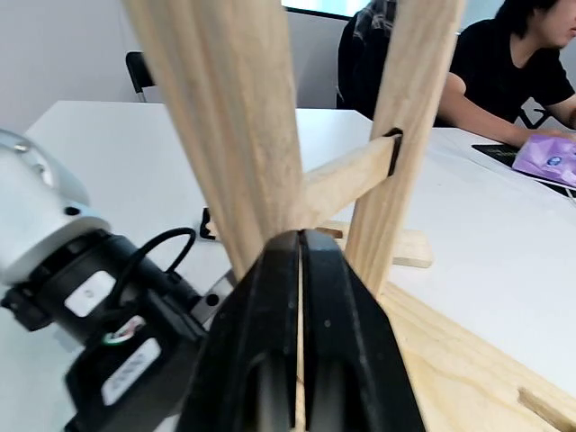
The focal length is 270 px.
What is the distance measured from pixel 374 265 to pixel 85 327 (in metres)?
0.179

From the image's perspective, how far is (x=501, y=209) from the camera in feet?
1.399

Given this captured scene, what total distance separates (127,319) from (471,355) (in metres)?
0.241

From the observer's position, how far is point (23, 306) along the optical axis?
139mm

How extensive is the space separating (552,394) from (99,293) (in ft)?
1.002

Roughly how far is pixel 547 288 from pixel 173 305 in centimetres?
36.9

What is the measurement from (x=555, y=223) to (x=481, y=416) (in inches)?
15.13

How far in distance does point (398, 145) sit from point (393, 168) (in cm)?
1.3

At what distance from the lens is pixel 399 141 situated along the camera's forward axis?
0.152m

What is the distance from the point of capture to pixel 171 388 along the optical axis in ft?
0.385

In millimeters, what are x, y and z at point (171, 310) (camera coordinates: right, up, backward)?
(-57, -38, -131)

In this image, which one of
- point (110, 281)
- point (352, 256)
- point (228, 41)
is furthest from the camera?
point (352, 256)

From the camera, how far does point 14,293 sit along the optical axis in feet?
0.452

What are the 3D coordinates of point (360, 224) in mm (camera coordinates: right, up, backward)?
(49, 4, -192)

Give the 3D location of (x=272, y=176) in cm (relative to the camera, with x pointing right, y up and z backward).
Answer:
(-0.6, 1.8, -9.3)

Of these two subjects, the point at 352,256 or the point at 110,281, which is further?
the point at 352,256

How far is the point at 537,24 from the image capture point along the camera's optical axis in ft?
2.561

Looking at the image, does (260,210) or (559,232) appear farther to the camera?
(559,232)

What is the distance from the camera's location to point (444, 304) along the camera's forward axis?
0.838ft

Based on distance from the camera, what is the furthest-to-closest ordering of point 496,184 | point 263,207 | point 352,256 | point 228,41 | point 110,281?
point 496,184 > point 352,256 > point 110,281 > point 263,207 > point 228,41

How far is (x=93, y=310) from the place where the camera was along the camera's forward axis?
0.450 feet

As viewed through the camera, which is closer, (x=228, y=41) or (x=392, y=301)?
(x=228, y=41)

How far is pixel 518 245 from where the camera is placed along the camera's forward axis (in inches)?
13.82
